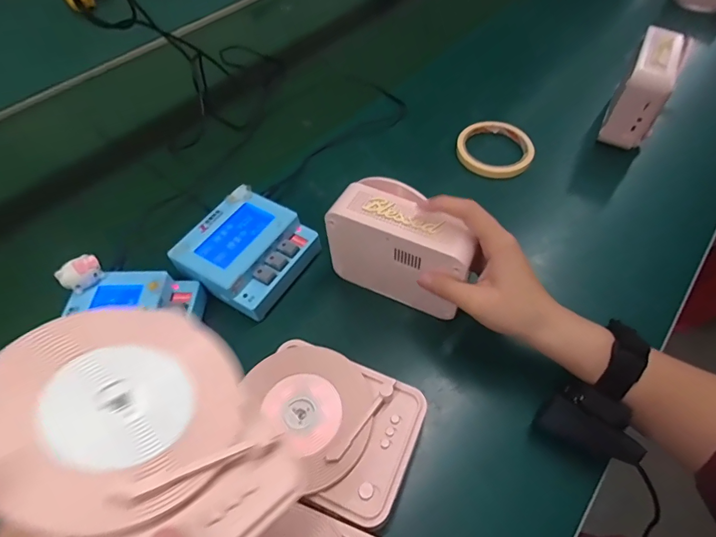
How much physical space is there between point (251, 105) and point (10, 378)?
50.7 centimetres

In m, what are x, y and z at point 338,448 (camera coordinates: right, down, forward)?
(-0.012, 0.122, 0.285)

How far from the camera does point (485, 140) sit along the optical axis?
539 mm

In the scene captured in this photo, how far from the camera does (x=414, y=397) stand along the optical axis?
309mm

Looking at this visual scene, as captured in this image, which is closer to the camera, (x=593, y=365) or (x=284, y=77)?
(x=593, y=365)

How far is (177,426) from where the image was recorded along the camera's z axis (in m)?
0.200

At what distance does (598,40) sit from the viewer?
0.821 metres

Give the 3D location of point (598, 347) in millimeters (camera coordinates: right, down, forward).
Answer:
(181, 59, 301)

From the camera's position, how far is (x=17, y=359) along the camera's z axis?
0.186 m

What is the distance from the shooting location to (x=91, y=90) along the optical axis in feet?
1.963

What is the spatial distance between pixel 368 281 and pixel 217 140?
315 millimetres

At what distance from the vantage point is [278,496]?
0.202 metres

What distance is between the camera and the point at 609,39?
2.652 feet

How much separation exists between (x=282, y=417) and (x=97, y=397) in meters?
0.134

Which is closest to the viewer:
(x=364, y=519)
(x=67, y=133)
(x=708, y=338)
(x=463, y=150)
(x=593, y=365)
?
(x=364, y=519)

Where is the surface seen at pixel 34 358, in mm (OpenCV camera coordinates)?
(-138, 39, 190)

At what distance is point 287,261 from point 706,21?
0.865 meters

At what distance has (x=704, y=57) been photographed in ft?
2.242

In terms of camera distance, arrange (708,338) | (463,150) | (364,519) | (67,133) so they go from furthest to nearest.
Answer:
(708,338) → (67,133) → (463,150) → (364,519)

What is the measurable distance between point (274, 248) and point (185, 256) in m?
0.080

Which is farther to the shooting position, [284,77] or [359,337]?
[284,77]

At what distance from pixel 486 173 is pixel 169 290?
359 millimetres
